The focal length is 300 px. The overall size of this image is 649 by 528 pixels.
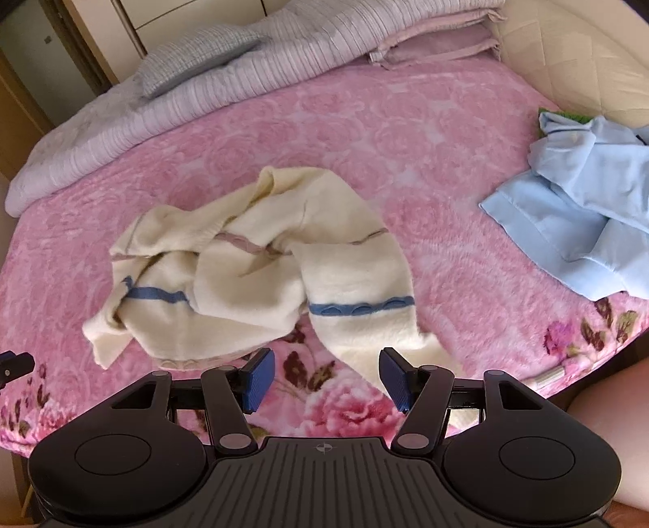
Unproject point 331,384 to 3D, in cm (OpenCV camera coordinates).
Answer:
(0.8, 13.0, 36.6)

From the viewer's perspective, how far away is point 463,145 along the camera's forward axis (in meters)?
0.523

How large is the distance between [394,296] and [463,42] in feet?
2.912

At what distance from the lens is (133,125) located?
2.179 feet

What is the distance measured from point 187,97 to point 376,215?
2.103ft

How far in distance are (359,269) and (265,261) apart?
148mm

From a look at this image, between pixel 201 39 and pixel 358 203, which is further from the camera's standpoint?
pixel 201 39

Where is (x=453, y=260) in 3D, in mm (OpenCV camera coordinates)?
(188, -31, 414)

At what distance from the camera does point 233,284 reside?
39.4 cm

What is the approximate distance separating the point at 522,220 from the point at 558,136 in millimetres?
219

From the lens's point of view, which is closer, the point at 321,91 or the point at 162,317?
the point at 162,317

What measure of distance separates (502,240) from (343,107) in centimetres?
47.3

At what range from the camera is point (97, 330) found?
1.282 ft

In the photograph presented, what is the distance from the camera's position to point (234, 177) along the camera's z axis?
589mm

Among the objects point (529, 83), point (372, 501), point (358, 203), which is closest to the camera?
point (372, 501)

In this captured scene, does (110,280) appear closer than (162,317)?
No

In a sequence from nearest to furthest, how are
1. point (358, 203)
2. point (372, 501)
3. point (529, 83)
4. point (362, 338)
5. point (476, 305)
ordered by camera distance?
point (372, 501) → point (362, 338) → point (476, 305) → point (358, 203) → point (529, 83)

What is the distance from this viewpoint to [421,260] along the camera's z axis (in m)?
0.423

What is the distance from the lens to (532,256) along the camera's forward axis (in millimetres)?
383

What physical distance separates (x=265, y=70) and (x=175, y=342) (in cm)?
69.1

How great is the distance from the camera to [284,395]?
36.9 centimetres

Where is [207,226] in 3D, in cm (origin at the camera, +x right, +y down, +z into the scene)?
(-19.4, -9.2, 46.7)

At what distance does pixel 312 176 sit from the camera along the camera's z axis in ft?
1.654
